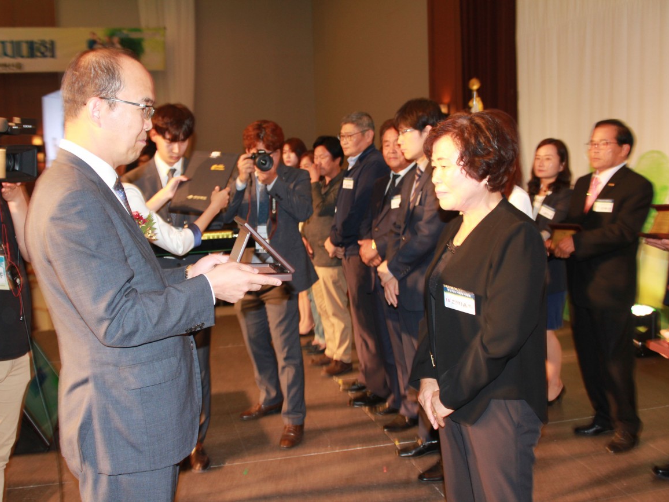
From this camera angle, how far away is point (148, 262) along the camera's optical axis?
145 cm

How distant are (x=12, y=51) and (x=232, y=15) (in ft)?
12.0

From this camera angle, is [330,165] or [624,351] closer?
[624,351]

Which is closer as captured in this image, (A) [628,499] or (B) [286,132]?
(A) [628,499]

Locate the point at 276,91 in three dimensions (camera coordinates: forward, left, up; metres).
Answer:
(10.65, 1.06, 2.93)

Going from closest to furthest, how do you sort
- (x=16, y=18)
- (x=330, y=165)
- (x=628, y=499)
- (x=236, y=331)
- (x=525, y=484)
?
(x=525, y=484)
(x=628, y=499)
(x=330, y=165)
(x=236, y=331)
(x=16, y=18)

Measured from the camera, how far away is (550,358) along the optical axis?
363cm

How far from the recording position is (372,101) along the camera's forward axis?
328 inches

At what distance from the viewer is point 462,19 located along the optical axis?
595cm

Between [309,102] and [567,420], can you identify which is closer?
[567,420]

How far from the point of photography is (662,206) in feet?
8.57

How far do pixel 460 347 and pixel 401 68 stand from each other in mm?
6281

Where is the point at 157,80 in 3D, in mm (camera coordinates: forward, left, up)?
(9631, 2959, 2837)

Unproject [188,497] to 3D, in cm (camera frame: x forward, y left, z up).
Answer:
(286, 72, -122)

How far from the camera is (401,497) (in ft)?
9.06

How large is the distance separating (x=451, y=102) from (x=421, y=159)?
3.34 metres

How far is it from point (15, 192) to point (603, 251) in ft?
9.28

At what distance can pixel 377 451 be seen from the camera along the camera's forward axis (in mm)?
3255

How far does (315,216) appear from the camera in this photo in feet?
16.4

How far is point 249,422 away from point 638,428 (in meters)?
2.26

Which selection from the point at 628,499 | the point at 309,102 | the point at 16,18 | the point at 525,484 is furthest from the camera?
the point at 309,102

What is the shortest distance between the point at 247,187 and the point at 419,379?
6.05 ft

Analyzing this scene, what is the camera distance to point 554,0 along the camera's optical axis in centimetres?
560
